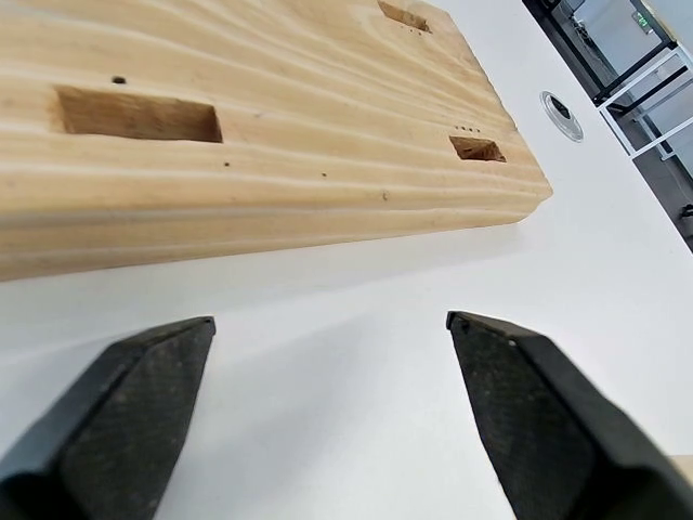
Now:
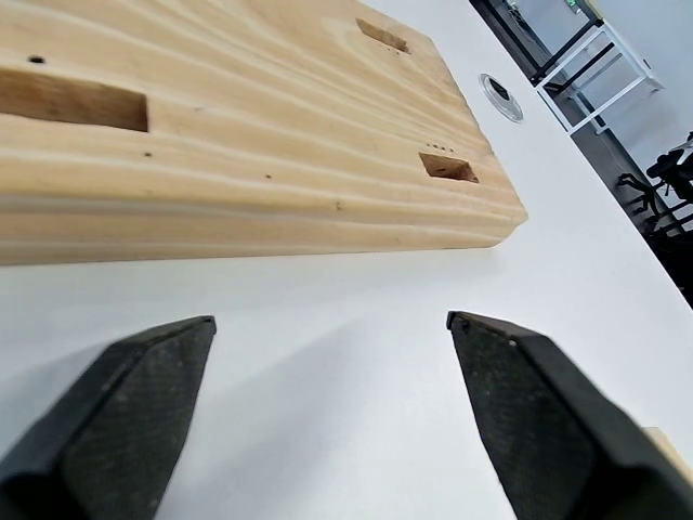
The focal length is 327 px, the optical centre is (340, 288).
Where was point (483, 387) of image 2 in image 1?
on the gripper
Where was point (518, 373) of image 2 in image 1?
on the gripper
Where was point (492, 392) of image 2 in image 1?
on the gripper
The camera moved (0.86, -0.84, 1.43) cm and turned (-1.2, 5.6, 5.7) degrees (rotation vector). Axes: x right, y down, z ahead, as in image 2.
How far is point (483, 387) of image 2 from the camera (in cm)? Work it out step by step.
Match in image 1: it moves with the camera, so can't triangulate
Estimated depth ≈ 8.3 cm
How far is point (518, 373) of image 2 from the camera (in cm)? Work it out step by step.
Match in image 1: it moves with the camera, so can't triangulate
Estimated depth ≈ 6.8 cm
